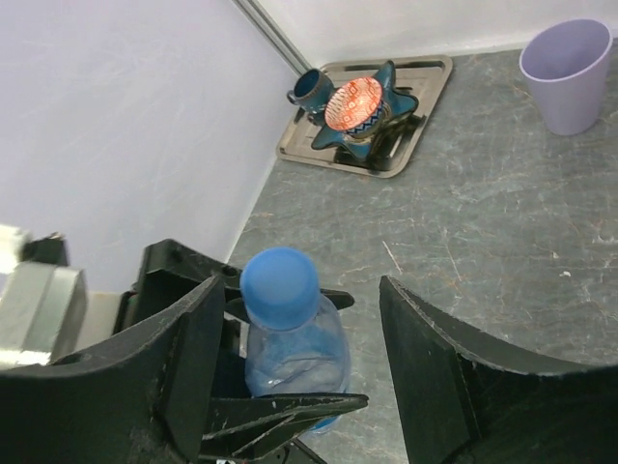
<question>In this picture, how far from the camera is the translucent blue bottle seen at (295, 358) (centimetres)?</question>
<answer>18.4 centimetres</answer>
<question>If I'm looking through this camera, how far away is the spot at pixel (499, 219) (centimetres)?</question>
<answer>51.9 centimetres</answer>
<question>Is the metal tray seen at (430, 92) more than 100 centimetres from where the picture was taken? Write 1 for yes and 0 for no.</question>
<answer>0</answer>
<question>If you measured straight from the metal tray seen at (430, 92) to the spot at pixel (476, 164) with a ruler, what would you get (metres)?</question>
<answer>0.185 metres</answer>
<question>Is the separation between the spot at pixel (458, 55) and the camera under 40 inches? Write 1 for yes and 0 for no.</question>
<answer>1</answer>
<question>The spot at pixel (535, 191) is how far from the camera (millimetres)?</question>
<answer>505 millimetres</answer>
